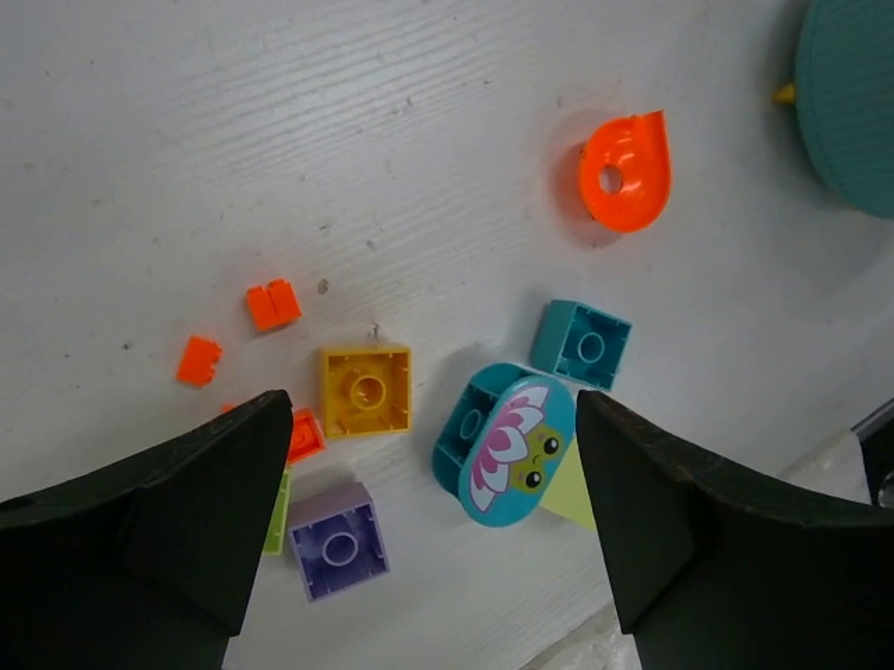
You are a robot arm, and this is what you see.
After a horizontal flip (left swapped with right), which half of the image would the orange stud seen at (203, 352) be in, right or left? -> right
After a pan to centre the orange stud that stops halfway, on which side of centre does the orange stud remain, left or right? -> left
